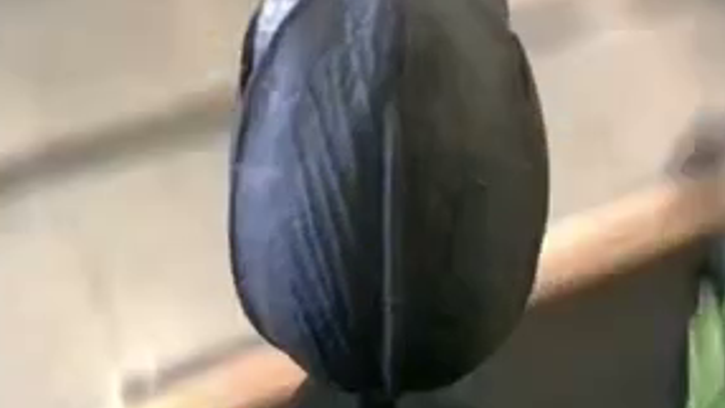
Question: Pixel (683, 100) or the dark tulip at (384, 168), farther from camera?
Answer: pixel (683, 100)

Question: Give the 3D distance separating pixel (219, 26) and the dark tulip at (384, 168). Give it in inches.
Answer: 78.1

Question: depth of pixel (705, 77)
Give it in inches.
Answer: 78.8

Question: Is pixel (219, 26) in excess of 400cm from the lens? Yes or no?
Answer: No.

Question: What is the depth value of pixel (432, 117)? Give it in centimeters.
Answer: 8.5

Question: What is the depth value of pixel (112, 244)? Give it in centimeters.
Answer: 154.0

